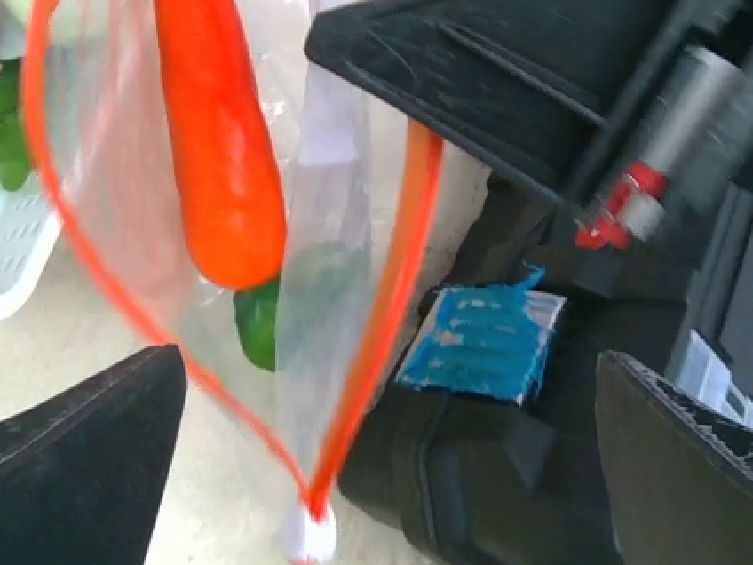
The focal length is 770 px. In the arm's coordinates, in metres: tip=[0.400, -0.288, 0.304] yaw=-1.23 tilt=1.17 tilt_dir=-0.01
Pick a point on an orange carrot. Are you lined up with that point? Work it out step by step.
Orange carrot: at (205, 73)
Going straight down, the gripper lands at: (26, 381)
Gap right in the picture ≈ 0.016 m
Gap up in the picture ≈ 0.111 m
Picture right, in the arm's axes = (cos(yaw), sin(yaw)) = (cos(-1.23), sin(-1.23)) = (0.334, -0.942)
Picture up, in the arm's axes = (-sin(yaw), cos(yaw)) = (0.942, 0.334)
Move = gap right × picture right + gap up × picture up = 0.016 × (0.334, -0.942) + 0.111 × (0.942, 0.334) = (0.110, 0.022) m
Goal = tip + move = (0.400, -0.288) + (0.110, 0.022) = (0.510, -0.266) m
Length of the move = √(0.110² + 0.022²) = 0.112 m
Lined up (within 0.02 m)? 0.112 ≥ 0.02, so no
